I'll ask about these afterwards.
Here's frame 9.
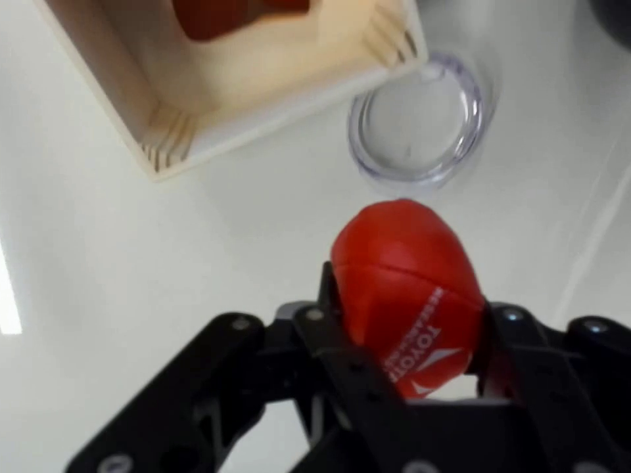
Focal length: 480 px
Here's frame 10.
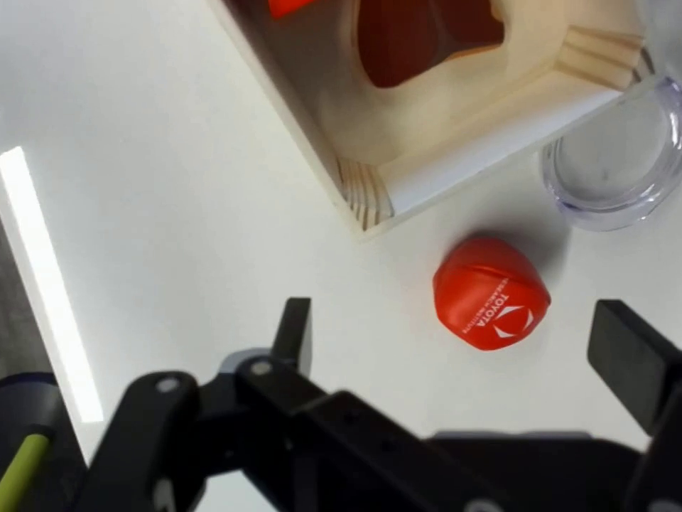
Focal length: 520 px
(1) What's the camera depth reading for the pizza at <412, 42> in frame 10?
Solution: Estimated at 22.3 centimeters.
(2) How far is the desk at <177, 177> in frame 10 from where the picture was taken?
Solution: I'd say 25.7 centimeters.
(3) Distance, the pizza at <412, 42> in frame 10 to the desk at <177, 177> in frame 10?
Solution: It comes to 12.7 centimeters.
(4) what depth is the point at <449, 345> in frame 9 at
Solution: Roughly 13.7 centimeters from the viewpoint.
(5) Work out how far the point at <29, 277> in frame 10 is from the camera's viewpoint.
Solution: The camera is 27.6 centimeters from the point at <29, 277> in frame 10.
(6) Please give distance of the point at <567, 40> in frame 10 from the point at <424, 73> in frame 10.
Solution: About 6.6 centimeters, straight-line.
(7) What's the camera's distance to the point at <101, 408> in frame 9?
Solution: Close to 38.3 centimeters.
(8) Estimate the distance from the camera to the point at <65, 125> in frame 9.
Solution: Looks like 25.9 centimeters.
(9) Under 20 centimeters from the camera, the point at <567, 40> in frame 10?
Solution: No.
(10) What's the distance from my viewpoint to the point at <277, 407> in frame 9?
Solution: I'd estimate 40.8 centimeters.
